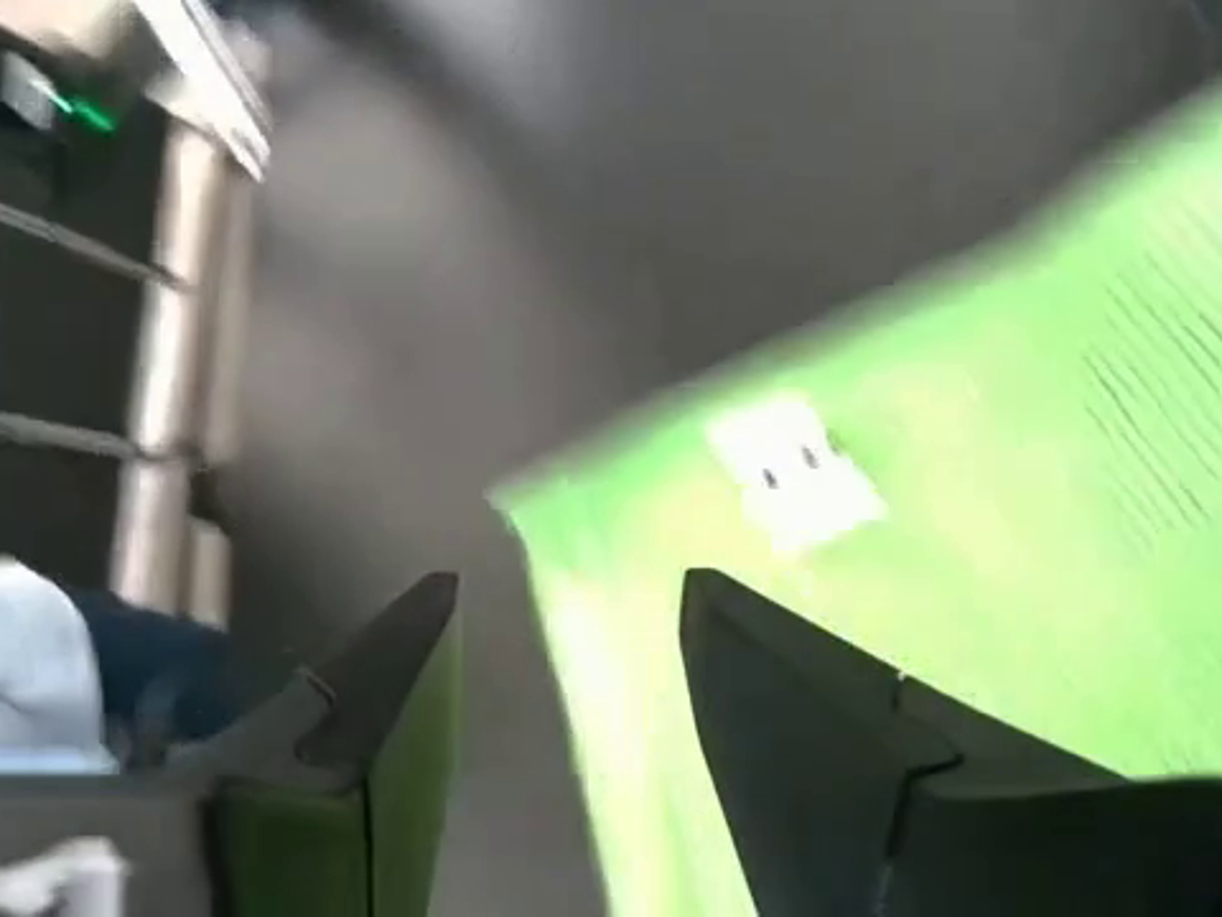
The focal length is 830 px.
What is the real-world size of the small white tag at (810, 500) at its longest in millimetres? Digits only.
34

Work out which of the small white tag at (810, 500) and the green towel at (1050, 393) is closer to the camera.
green towel

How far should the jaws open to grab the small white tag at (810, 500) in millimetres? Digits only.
22

